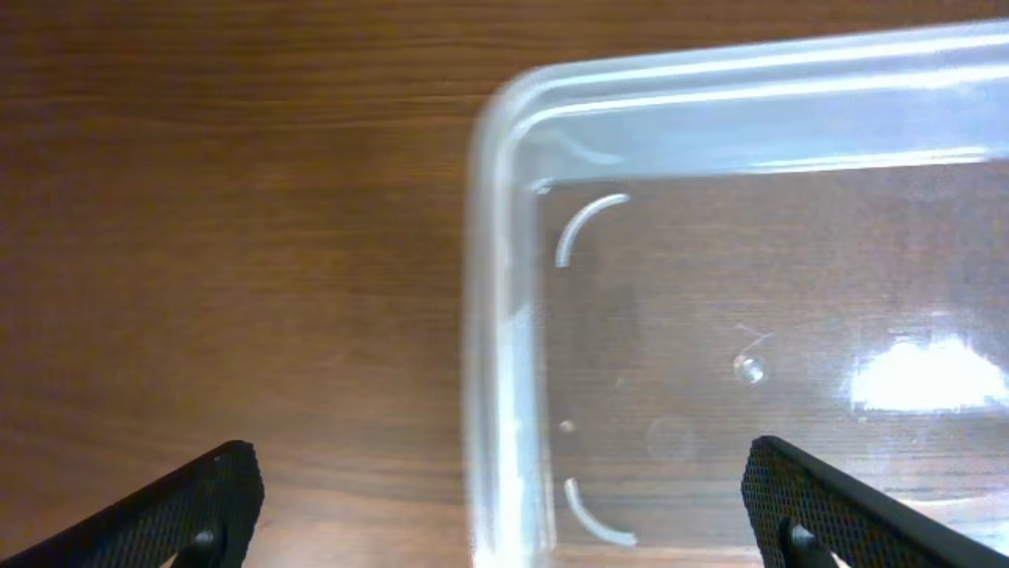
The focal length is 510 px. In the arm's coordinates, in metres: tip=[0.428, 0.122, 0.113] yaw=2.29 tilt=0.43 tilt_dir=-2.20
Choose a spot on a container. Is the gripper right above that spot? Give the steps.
Container: pixel (737, 267)
Where the gripper would land: (532, 353)
Error right in the picture ≈ 0.082 m
Error up in the picture ≈ 0.037 m
Picture right, in the arm's axes = (cos(yaw), sin(yaw)) = (cos(2.29), sin(2.29)) = (-0.659, 0.752)
Picture up, in the arm's axes = (-sin(yaw), cos(yaw)) = (-0.752, -0.659)
Move = error right * picture right + error up * picture up = 0.082 * (-0.659, 0.752) + 0.037 * (-0.752, -0.659) = (-0.082, 0.037) m
New position = tip + move = (0.428, 0.122) + (-0.082, 0.037) = (0.346, 0.159) m
Distance to move = sqrt((-0.082)^2 + 0.037^2) = 0.090 m
Lined up (within 0.02 m)? 0.090 >= 0.02, so no
